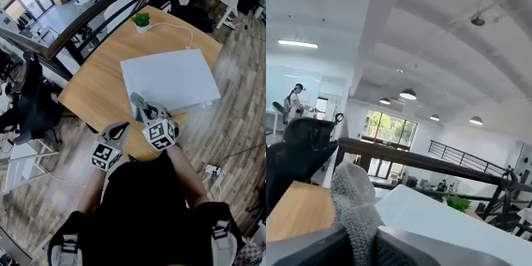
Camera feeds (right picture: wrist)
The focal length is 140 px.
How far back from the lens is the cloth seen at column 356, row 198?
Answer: 9.5 centimeters, roughly.
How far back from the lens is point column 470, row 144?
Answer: 635.7 centimeters, roughly.
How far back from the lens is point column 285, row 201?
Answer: 39.6 centimeters, roughly.
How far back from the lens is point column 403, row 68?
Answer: 530.9 centimeters, roughly.
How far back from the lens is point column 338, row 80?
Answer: 469.6 centimeters, roughly.
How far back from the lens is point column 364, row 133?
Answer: 686.4 centimeters, roughly.
